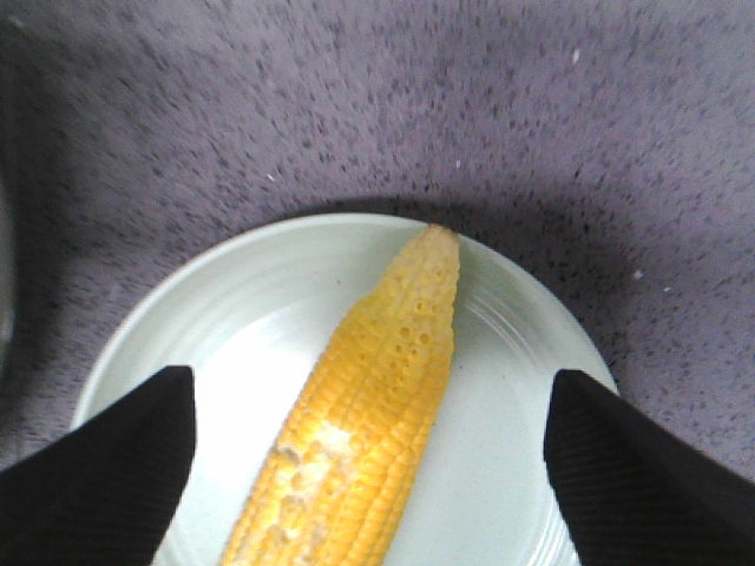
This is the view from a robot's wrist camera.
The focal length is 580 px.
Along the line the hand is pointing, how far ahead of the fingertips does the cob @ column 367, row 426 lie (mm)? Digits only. 36
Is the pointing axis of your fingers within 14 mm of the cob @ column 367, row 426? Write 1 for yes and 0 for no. 0
